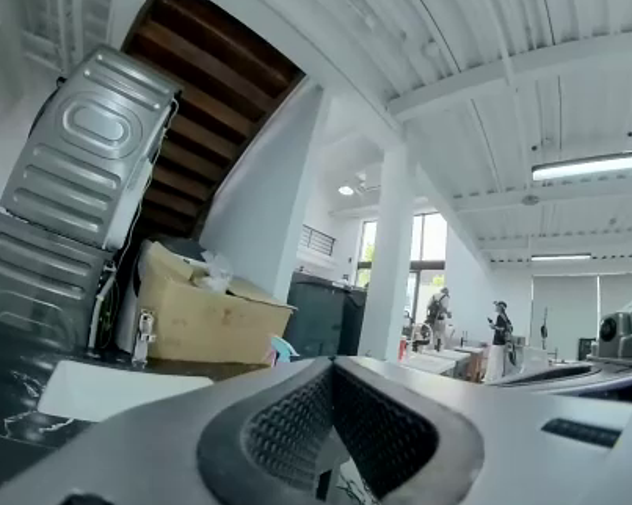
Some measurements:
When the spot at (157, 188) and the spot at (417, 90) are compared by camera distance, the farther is the spot at (157, 188).
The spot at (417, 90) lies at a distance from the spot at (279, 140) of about 1.25 m.
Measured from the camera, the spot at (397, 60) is 1.45 m away.
